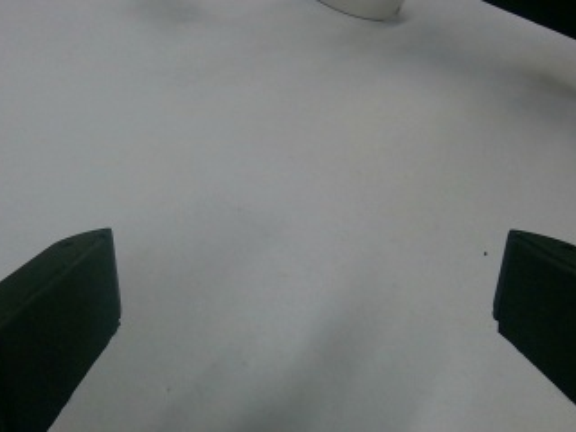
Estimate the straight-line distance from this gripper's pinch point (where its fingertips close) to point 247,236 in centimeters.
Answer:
7.2

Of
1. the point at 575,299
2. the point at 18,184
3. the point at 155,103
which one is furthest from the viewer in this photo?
the point at 155,103

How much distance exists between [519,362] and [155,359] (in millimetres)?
153

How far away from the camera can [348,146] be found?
24.5 cm

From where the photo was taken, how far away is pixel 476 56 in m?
0.388

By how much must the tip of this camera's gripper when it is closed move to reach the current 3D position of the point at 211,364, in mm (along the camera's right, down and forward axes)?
(-32, 47, 27)

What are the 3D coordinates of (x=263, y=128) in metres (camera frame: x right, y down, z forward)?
(-0.015, -0.053, 0.237)

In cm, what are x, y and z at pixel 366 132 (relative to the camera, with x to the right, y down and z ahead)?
(5.1, -5.5, 26.0)

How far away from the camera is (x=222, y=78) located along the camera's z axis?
261mm

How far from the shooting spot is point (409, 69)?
336mm

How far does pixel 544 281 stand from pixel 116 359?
0.424ft

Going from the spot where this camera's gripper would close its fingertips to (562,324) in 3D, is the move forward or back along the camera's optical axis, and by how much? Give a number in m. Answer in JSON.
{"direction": "back", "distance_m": 0.039}

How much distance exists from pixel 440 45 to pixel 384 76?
0.112m

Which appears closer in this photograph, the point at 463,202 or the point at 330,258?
the point at 330,258

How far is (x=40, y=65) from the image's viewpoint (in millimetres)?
226

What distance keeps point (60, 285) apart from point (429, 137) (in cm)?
25.7

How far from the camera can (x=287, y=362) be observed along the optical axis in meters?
0.148

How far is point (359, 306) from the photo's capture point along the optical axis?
0.172 meters

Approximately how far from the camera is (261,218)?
0.191 meters

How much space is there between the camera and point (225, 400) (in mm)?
134

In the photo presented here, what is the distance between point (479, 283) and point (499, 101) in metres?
0.207

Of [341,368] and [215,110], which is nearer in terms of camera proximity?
[341,368]

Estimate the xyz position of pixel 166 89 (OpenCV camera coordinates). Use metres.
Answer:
(-0.076, -0.079, 0.240)

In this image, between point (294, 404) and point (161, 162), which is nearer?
point (294, 404)

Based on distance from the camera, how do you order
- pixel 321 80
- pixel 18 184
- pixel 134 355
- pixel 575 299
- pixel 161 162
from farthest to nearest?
pixel 321 80 > pixel 161 162 > pixel 18 184 > pixel 134 355 > pixel 575 299

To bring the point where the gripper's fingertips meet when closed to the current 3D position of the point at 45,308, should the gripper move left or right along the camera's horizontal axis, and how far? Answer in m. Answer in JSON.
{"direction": "left", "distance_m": 0.045}

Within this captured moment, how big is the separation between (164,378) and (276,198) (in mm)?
101
